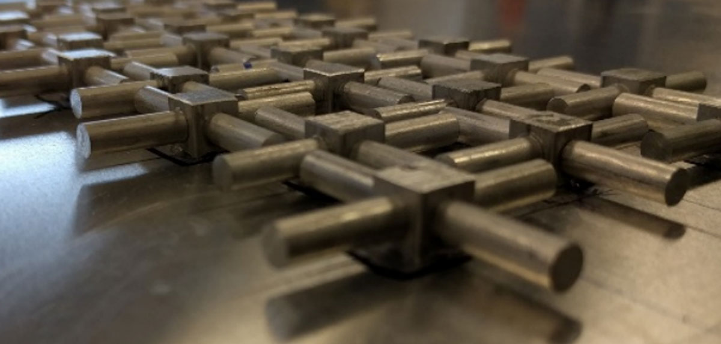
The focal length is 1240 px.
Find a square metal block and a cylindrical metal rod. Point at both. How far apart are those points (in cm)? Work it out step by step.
Square metal block: at (551, 131), depth ≈ 19.9 cm
Cylindrical metal rod: at (511, 245), depth ≈ 16.0 cm
Gap across the image ≈ 1.9 cm
Depth gap = 19.9 - 16.0 = 3.9 cm
Distance = √(gap across the image² + depth gap²) = √(1.9² + 3.9²) = 4.3 cm
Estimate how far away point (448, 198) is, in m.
0.17
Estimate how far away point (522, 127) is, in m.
0.20
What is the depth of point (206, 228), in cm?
18.6
